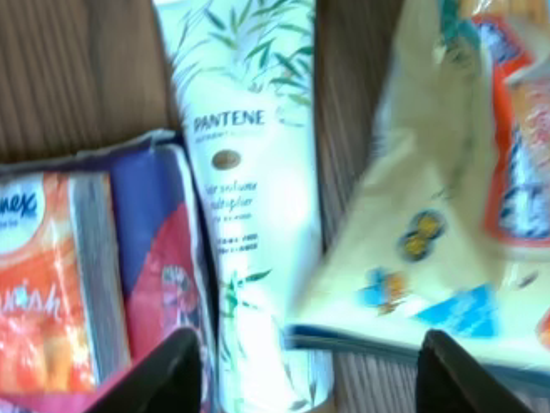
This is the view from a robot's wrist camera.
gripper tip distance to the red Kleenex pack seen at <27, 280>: 140 mm
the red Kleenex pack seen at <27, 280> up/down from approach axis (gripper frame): Down by 48 mm
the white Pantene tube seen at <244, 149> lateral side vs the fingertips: Left
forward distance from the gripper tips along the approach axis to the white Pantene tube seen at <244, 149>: 125 mm
